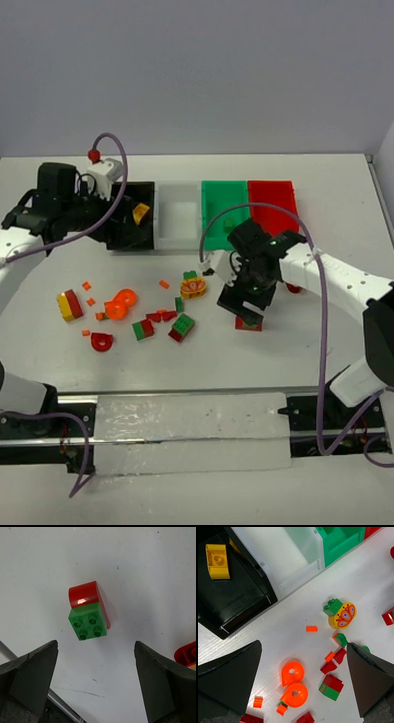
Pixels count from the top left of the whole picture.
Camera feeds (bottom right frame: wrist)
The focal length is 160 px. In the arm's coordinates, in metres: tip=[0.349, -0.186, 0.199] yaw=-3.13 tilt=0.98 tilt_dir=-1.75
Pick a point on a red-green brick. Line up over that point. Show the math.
Red-green brick: pixel (331, 687)
Going straight down, the gripper lands at: (281, 641)
Error right in the image ≈ 0.103 m
Error up in the image ≈ -0.094 m
Image right, in the arm's axes = (cos(yaw), sin(yaw)) = (cos(-3.13), sin(-3.13)) = (-1.000, -0.012)
Image up, in the arm's axes = (-sin(yaw), cos(yaw)) = (0.012, -1.000)
Move = error right × image right + error up × image up = 0.103 × (-1.000, -0.012) + (-0.094) × (0.012, -1.000) = (-0.104, 0.093) m
Goal = tip + move = (0.349, -0.186) + (-0.104, 0.093) = (0.245, -0.093) m
Length of the move = √((-0.104)² + 0.093²) = 0.140 m
Lined up already (within 0.02 m)? 0.140 ≥ 0.02, so no
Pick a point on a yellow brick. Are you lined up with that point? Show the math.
Yellow brick: pixel (217, 561)
Going straight down, the gripper lands at: (281, 641)
Error right in the image ≈ -0.120 m
Error up in the image ≈ 0.141 m
Image right, in the arm's axes = (cos(yaw), sin(yaw)) = (cos(-3.13), sin(-3.13)) = (-1.000, -0.012)
Image up, in the arm's axes = (-sin(yaw), cos(yaw)) = (0.012, -1.000)
Move = error right × image right + error up × image up = -0.120 × (-1.000, -0.012) + 0.141 × (0.012, -1.000) = (0.122, -0.140) m
Goal = tip + move = (0.349, -0.186) + (0.122, -0.140) = (0.471, -0.326) m
Length of the move = √(0.122² + (-0.140)²) = 0.186 m
Lined up (within 0.02 m)? 0.186 ≥ 0.02, so no
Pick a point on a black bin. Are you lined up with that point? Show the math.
Black bin: pixel (229, 596)
Going straight down, the gripper lands at: (281, 641)
Error right in the image ≈ -0.102 m
Error up in the image ≈ 0.083 m
Image right, in the arm's axes = (cos(yaw), sin(yaw)) = (cos(-3.13), sin(-3.13)) = (-1.000, -0.012)
Image up, in the arm's axes = (-sin(yaw), cos(yaw)) = (0.012, -1.000)
Move = error right × image right + error up × image up = -0.102 × (-1.000, -0.012) + 0.083 × (0.012, -1.000) = (0.103, -0.082) m
Goal = tip + move = (0.349, -0.186) + (0.103, -0.082) = (0.452, -0.268) m
Length of the move = √(0.103² + (-0.082)²) = 0.132 m
Lined up (within 0.02 m)? 0.132 ≥ 0.02, so no
